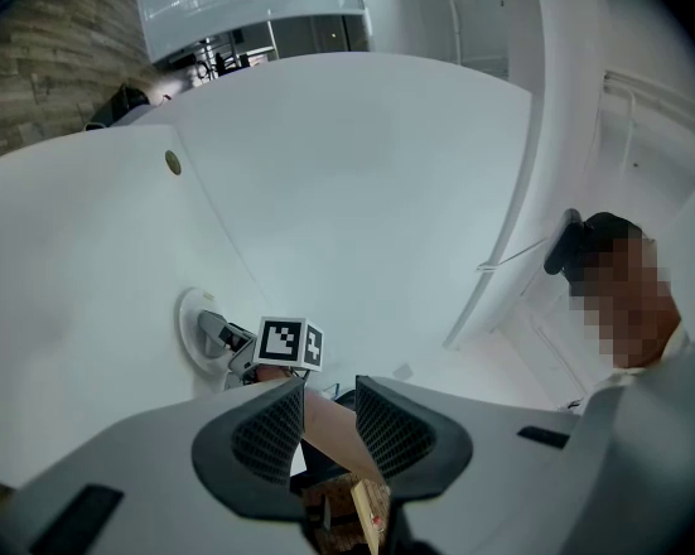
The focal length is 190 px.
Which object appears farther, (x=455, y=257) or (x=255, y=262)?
(x=455, y=257)

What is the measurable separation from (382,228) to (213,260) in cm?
57.0

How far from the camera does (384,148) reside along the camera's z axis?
0.52 meters

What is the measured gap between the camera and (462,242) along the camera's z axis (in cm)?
93.2

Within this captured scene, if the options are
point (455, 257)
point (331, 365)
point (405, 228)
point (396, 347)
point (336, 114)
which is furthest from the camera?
point (396, 347)

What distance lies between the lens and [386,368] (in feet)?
5.92

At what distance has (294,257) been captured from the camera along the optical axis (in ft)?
2.15

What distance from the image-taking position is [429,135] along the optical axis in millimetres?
526

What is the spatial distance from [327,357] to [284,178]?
1.11 m

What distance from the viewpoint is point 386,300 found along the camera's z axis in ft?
3.35

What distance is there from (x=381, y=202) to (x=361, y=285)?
383 mm

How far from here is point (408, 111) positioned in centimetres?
46.0

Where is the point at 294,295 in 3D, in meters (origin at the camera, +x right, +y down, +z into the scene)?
(-0.220, 0.076, 0.770)

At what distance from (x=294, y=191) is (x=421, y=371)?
2.18 meters

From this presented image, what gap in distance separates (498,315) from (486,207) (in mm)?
1764

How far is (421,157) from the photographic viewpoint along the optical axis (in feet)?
1.87

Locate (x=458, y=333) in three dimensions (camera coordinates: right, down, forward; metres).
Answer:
(1.102, 0.550, 1.714)

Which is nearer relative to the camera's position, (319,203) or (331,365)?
(319,203)

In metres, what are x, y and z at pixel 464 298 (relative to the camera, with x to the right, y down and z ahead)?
(0.935, 0.163, 1.395)

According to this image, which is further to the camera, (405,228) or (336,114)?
(405,228)

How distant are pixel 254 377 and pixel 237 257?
437mm

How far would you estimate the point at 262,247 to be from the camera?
58.9 centimetres

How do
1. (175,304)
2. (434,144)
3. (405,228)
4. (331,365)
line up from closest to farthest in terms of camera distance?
(175,304), (434,144), (405,228), (331,365)
